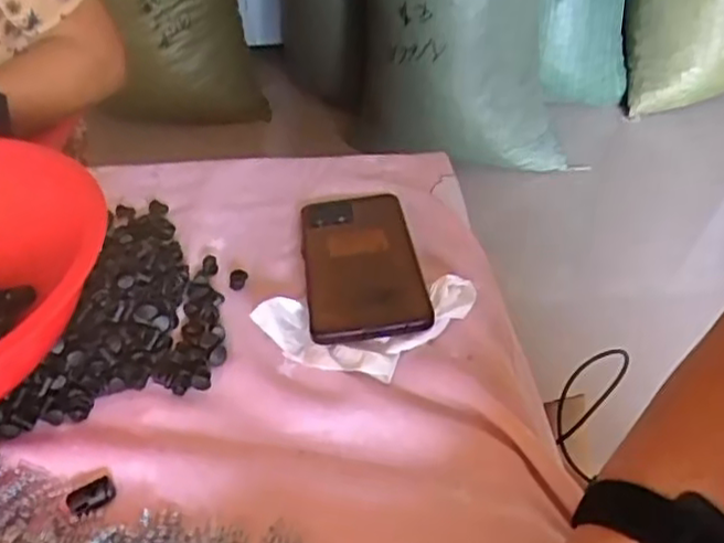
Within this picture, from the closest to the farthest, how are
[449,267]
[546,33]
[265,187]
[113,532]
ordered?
[113,532] < [449,267] < [265,187] < [546,33]

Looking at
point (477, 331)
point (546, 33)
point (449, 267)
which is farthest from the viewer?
point (546, 33)

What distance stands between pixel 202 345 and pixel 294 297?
0.067 m

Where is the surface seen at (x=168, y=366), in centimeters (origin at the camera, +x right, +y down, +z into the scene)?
(-11.5, 5.7, 43.6)

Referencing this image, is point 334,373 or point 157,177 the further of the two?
point 157,177

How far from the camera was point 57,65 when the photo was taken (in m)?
0.721

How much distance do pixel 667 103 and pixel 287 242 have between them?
4.680 ft

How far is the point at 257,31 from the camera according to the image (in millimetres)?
2138

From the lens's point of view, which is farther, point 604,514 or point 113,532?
point 113,532

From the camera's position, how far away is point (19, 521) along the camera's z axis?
364 mm

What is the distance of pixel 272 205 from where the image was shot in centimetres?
58.5

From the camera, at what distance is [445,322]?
0.445 metres

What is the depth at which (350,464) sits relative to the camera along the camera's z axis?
0.386 m

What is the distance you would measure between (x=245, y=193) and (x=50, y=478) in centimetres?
28.4

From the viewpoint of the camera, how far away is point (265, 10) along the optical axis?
6.733 ft

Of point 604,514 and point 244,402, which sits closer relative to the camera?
point 604,514

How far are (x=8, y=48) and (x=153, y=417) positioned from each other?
478mm

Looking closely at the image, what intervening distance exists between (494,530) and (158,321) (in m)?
0.237

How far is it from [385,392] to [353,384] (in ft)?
0.062

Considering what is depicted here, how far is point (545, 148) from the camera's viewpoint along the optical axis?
159.2 cm

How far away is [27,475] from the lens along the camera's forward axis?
15.24 inches

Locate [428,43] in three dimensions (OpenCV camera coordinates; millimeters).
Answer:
(122, -416, 1335)

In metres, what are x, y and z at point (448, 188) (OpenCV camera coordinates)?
(0.070, -0.067, 0.588)
